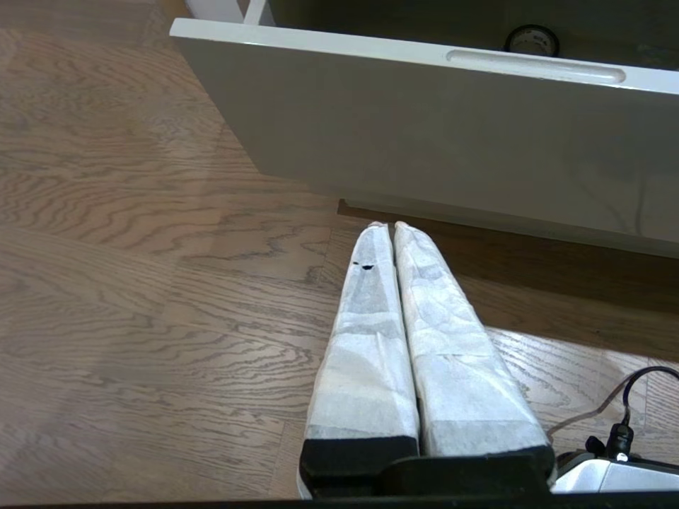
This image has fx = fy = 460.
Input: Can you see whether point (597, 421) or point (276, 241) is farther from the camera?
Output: point (276, 241)
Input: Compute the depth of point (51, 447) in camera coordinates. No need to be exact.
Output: around 0.89 meters
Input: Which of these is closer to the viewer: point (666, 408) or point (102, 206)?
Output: point (666, 408)
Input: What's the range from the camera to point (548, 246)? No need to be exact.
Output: around 0.88 meters
